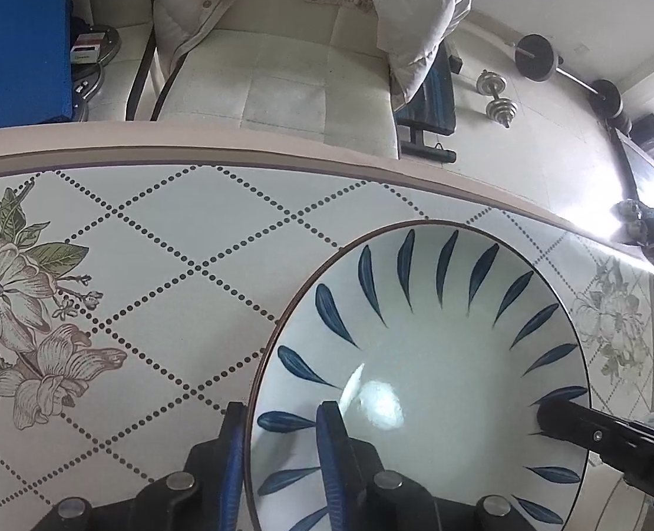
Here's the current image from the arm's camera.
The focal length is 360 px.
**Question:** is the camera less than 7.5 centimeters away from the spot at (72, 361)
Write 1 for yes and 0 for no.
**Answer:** 0

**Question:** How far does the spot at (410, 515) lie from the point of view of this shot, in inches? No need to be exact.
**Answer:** 2 inches

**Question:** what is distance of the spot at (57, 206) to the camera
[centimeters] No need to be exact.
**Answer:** 17 centimeters

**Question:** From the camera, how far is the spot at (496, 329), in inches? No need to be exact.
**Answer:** 6 inches

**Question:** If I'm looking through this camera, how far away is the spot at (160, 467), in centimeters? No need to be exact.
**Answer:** 15 centimeters

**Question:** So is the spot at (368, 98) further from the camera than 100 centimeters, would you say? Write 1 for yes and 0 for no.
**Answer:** 0

